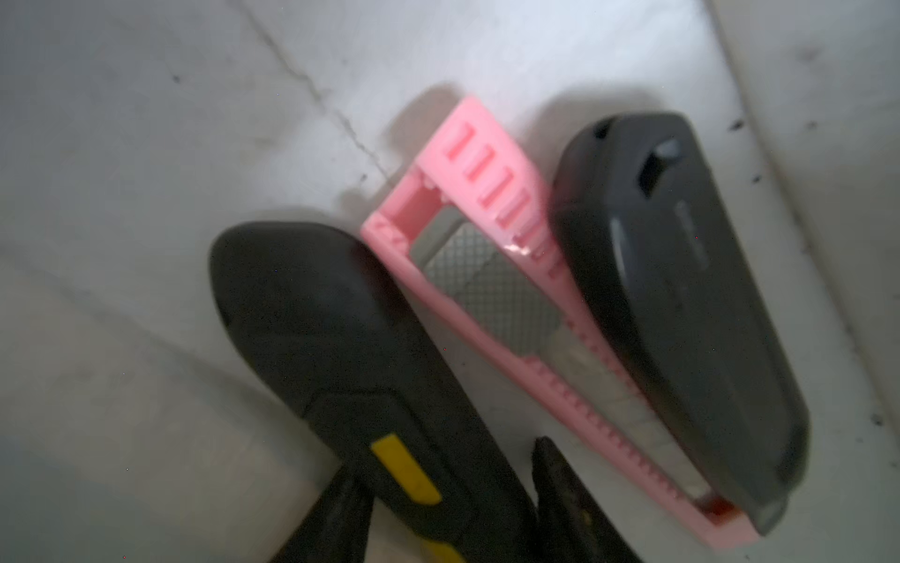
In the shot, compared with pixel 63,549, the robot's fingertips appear higher.
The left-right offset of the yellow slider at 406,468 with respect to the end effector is 1 cm left.
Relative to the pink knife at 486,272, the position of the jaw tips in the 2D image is lower.
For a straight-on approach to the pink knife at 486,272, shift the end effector 1 cm right and 6 cm up.
